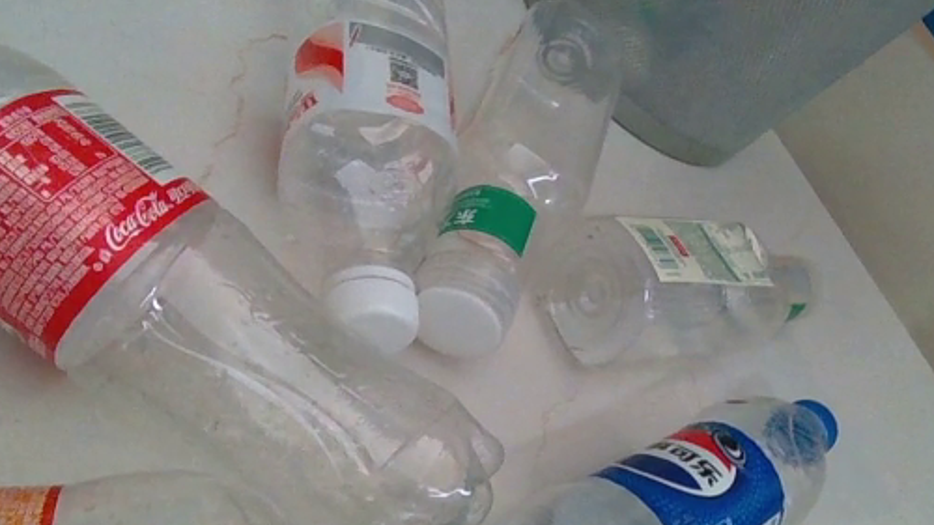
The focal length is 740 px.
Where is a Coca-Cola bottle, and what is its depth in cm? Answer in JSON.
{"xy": [206, 292], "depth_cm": 19.3}
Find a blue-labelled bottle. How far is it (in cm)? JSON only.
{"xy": [673, 516], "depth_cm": 24.5}
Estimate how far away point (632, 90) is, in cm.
45.9
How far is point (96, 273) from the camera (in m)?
0.178
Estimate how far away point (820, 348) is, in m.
0.490
